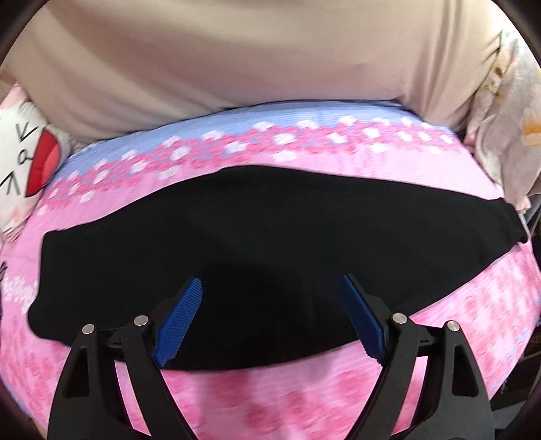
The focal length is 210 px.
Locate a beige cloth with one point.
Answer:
(220,68)

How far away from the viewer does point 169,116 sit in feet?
1.301

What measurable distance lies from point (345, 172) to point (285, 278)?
7.79 inches

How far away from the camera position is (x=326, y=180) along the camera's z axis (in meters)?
0.264

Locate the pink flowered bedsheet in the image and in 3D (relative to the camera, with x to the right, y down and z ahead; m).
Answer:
(338, 389), at (0.060, 0.146, 0.128)

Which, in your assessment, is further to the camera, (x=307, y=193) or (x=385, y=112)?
(x=385, y=112)

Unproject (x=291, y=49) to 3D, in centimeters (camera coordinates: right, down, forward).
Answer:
(3.8, -29.6, 26.9)

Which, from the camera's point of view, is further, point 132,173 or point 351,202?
point 132,173

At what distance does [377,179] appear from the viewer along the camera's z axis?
270 mm

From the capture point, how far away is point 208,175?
25.6 centimetres

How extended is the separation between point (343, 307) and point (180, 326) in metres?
0.142

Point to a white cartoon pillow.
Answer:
(27, 159)

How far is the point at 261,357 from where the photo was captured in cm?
14.7

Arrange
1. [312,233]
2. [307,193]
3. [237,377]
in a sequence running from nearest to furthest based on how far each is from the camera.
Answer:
[237,377] → [312,233] → [307,193]

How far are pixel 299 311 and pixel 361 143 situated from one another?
0.330 m

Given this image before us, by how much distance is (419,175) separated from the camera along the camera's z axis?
30.2 cm

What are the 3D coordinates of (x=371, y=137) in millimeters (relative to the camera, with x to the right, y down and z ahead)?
(208, -169, 365)

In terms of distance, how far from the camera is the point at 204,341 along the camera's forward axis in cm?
15.4

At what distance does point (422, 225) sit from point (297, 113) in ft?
1.116

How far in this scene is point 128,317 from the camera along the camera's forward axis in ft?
0.513
